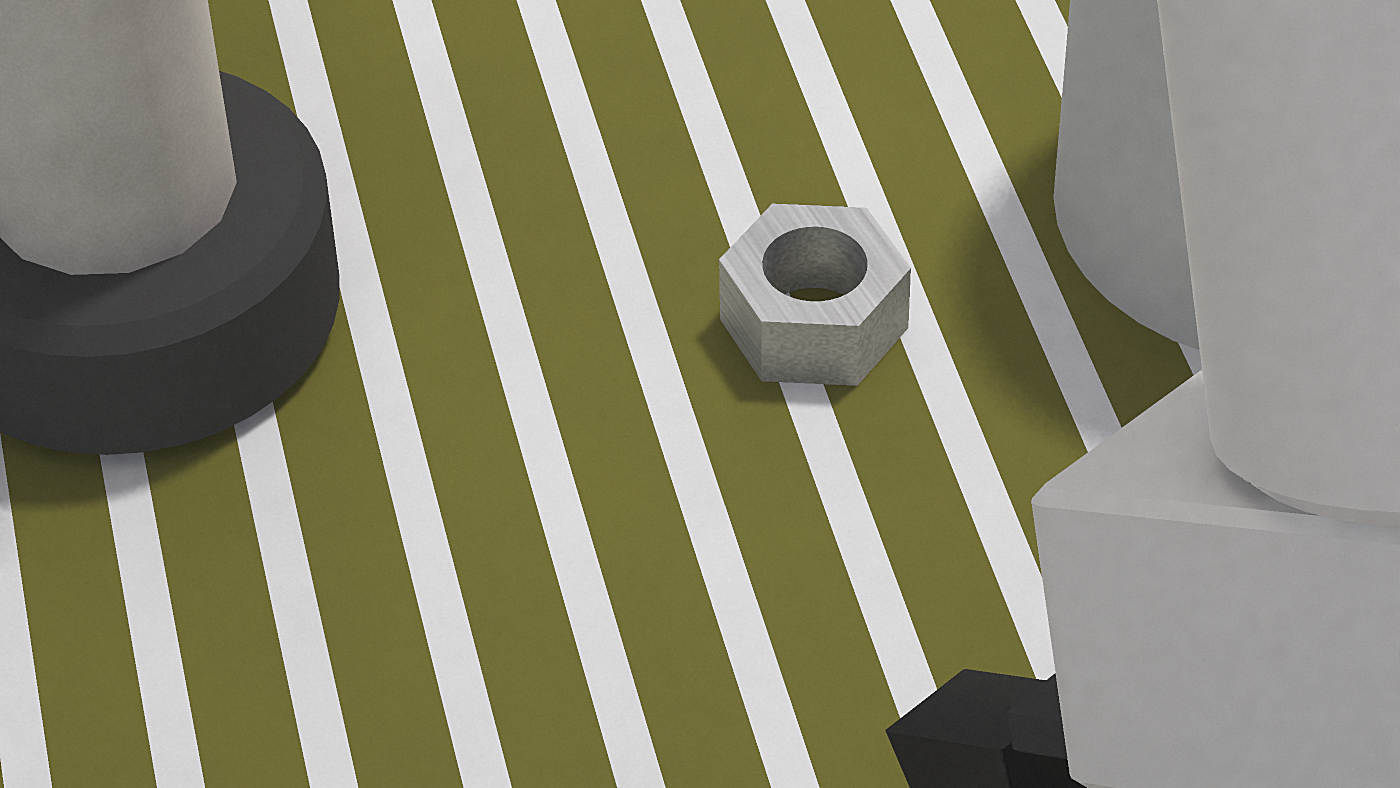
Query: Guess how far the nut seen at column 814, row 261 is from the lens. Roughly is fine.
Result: The z-distance from the camera to the nut seen at column 814, row 261 is 26in.
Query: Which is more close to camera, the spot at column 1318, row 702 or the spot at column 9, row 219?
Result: In this photo, of the spot at column 1318, row 702 and the spot at column 9, row 219, the one closer to the camera is the spot at column 1318, row 702.
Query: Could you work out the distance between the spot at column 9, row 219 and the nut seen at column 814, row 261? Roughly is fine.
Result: The distance separating the spot at column 9, row 219 and the nut seen at column 814, row 261 is roughly 6in.
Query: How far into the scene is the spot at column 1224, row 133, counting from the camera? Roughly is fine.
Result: Measured from the camera, the spot at column 1224, row 133 is 14in away.
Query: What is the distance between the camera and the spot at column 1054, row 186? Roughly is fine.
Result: The depth at the spot at column 1054, row 186 is 27in.
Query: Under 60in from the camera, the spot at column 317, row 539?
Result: Yes.
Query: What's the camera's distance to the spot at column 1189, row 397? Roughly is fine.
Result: The z-distance from the camera to the spot at column 1189, row 397 is 16in.
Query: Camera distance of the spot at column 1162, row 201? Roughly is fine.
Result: Seen from the camera, the spot at column 1162, row 201 lies at a depth of 25in.
